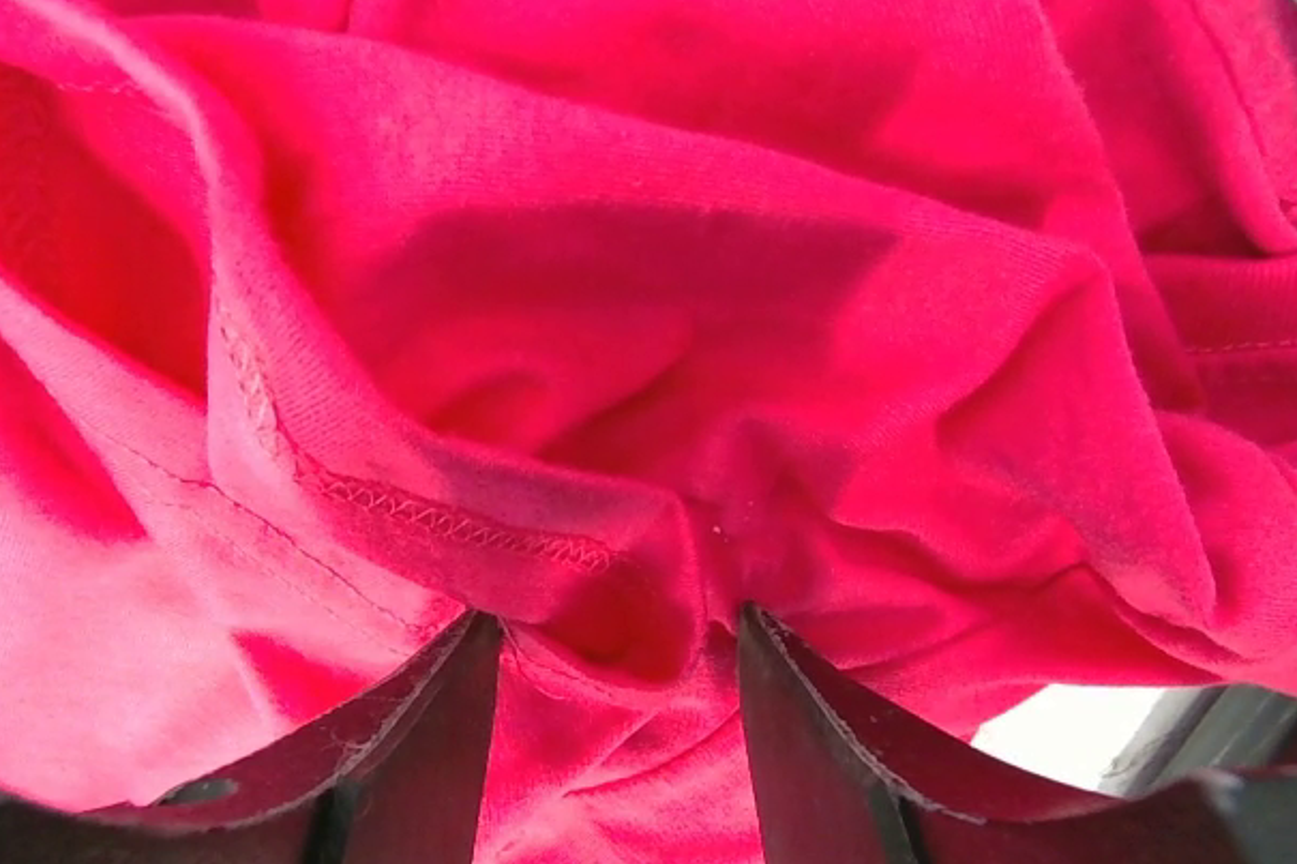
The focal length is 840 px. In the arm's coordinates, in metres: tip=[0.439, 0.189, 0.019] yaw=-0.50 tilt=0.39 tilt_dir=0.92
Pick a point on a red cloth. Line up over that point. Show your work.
Red cloth: pixel (588, 316)
Spot straight below the gripper: (613, 627)
Gap right in the image: about -0.003 m
Gap up in the image: about 0.057 m
Image right, in the arm's axes = (cos(yaw), sin(yaw)) = (cos(-0.50), sin(-0.50)) = (0.878, -0.479)
Image up, in the arm's axes = (-sin(yaw), cos(yaw)) = (0.479, 0.878)
Move = gap right * image right + gap up * image up = -0.003 * (0.878, -0.479) + 0.057 * (0.479, 0.878) = (0.025, 0.051) m
Target = tip + move = (0.439, 0.189) + (0.025, 0.051) = (0.464, 0.240) m
Distance to move = sqrt(0.025^2 + 0.051^2) = 0.057 m
Lined up before the move (within 0.02 m)? 0.057 >= 0.02, so no
